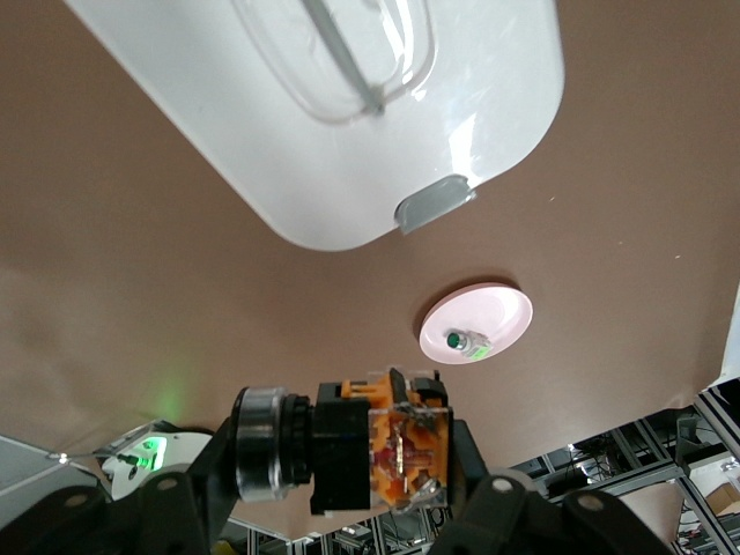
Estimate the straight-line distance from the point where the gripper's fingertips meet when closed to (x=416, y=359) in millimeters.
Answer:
613

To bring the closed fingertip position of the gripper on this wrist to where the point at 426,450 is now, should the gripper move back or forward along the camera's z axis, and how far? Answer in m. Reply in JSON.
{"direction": "back", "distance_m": 0.031}

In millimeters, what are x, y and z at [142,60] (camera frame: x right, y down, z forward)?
(-128, -123, 247)

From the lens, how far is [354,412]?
0.13 m

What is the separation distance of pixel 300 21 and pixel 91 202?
0.33 meters

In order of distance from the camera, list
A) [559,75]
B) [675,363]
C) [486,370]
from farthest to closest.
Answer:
[675,363] > [486,370] > [559,75]

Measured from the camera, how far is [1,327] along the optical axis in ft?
1.80

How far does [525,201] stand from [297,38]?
0.40 m

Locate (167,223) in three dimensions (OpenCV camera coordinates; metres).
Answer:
(-0.228, -0.065, 0.492)

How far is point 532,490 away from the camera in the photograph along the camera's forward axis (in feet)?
0.38

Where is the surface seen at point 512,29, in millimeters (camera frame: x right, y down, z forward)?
(85, -155, 272)

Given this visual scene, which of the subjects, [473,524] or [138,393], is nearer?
[473,524]

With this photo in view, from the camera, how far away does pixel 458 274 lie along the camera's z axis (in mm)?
641

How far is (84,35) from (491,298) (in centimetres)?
56.9

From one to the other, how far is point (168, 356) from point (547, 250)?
22.30 inches

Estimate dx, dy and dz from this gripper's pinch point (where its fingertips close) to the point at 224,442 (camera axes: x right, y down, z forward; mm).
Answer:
(-35, -14, -29)

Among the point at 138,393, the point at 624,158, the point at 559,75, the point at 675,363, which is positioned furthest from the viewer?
the point at 675,363

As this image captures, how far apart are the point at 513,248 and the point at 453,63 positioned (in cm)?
38.4

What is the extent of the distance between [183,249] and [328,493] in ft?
1.48

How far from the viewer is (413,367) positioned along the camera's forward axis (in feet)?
2.57

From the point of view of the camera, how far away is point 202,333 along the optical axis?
0.62 m

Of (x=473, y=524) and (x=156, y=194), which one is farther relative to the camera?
(x=156, y=194)

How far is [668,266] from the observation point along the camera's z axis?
72.4cm

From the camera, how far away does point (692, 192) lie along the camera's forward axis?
61.4 centimetres

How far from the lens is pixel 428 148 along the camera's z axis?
12.44 inches

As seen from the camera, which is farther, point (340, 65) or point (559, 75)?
point (559, 75)

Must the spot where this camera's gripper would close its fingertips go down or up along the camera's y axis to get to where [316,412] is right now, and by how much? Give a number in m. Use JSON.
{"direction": "up", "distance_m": 0.023}
